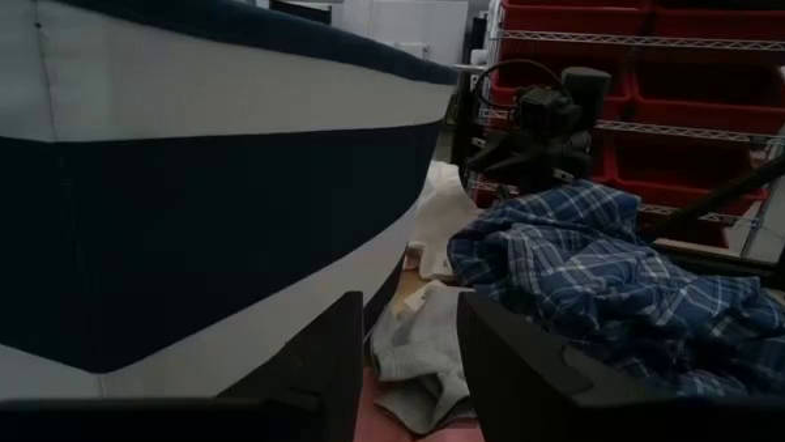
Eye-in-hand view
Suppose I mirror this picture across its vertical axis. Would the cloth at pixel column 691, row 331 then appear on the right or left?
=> Left
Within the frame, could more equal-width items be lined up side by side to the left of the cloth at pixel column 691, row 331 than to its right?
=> Yes
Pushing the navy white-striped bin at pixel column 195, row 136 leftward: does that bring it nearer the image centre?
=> No
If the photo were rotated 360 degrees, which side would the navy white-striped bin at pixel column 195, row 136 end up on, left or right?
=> Left
